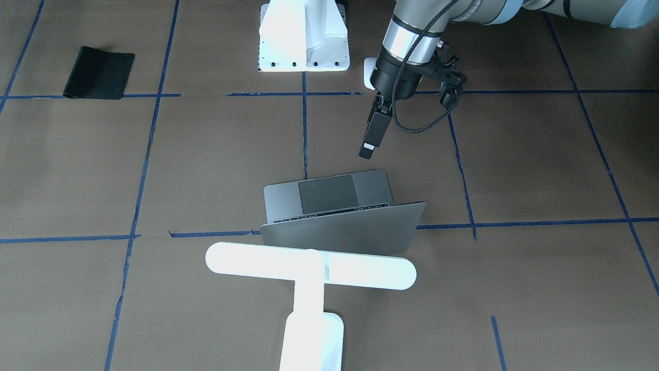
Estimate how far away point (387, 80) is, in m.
0.53
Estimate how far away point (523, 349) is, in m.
0.75
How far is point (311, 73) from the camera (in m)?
1.03
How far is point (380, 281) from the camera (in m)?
0.46
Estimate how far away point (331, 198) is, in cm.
85.8
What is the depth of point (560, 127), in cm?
98.9
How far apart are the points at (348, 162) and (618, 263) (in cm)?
68.5
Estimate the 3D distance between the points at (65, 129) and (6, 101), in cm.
18.5
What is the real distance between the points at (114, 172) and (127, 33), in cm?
46.7
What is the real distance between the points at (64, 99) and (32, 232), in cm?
37.2
